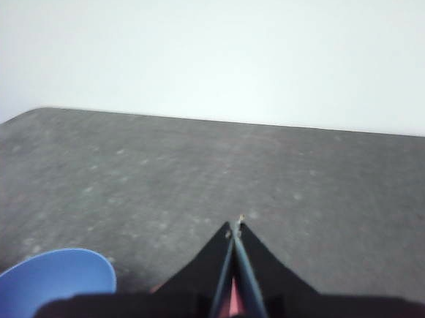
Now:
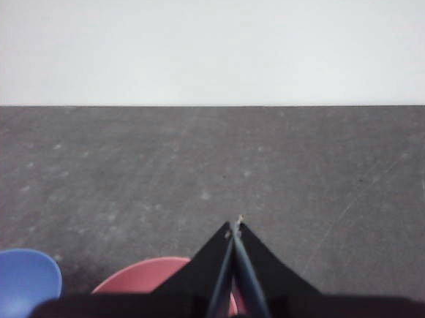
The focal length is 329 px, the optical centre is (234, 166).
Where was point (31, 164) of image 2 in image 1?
[95, 166]
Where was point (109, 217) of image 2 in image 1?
[161, 225]
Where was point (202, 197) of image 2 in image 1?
[250, 215]
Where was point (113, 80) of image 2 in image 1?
[175, 93]
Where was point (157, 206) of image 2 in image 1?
[206, 220]
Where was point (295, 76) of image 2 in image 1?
[355, 101]
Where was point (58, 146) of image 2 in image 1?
[121, 152]
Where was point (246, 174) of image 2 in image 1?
[296, 197]
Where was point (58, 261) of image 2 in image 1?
[111, 262]
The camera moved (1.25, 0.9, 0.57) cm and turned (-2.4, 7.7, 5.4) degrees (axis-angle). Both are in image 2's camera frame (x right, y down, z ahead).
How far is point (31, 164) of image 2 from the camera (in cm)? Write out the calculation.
Match in image 1: (95, 166)
Lens distortion: small
Without the rotation = (95, 166) rotated by (2.4, -7.7, -5.4) degrees = (39, 168)
Shift in x = 39 - 31 = 8 px, too small to triangulate
Depth ≈ 63.5 cm
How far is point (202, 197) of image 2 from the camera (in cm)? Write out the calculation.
Match in image 1: (250, 215)
Lens distortion: small
Without the rotation = (250, 215) rotated by (2.4, -7.7, -5.4) degrees = (210, 201)
Shift in x = 210 - 202 = 8 px, too small to triangulate
Depth ≈ 52.9 cm
